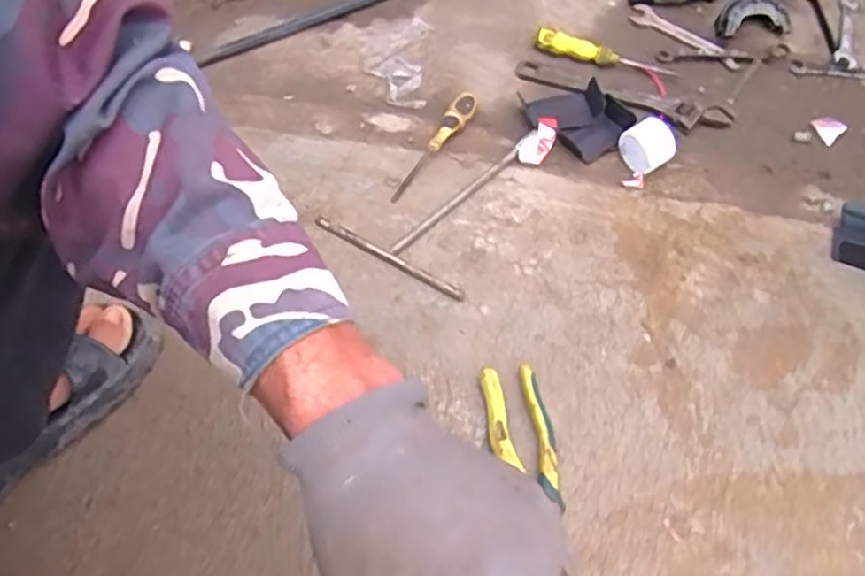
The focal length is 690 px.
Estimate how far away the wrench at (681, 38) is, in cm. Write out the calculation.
Edges: (630, 9), (738, 64)
Physical size across the view ≈ 16.9 cm
Size in the image = √((738 − 630)² + (64 − 9)²) = 121 px
Distance from the camera = focal length × physical size ÷ size in the image = 690 × 16.9 ÷ 121 = 96.4 cm
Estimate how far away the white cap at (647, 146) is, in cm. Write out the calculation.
Edges: (623, 163), (672, 128)
Physical size across the view ≈ 7.4 cm
Size in the image = √((672 − 623)² + (163 − 128)²) = 60 px
Distance from the camera = focal length × physical size ÷ size in the image = 690 × 7.4 ÷ 60 = 85.1 cm
